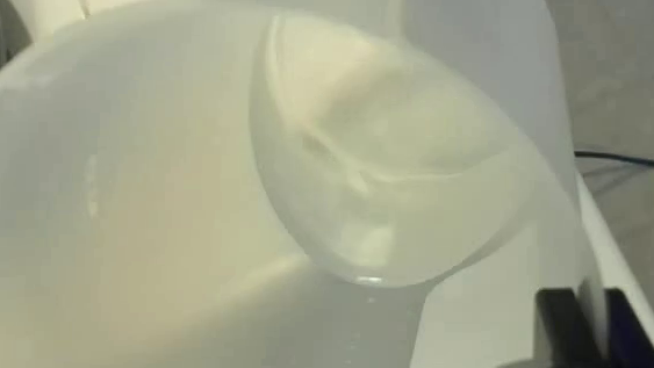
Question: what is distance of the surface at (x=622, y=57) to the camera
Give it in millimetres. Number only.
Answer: 1421

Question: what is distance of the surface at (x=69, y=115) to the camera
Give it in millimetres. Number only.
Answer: 186

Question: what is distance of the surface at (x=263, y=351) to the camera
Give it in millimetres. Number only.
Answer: 233

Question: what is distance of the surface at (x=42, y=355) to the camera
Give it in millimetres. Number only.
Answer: 205

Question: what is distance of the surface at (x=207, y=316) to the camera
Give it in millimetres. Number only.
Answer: 231

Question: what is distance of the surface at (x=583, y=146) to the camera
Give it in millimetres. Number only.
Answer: 1375

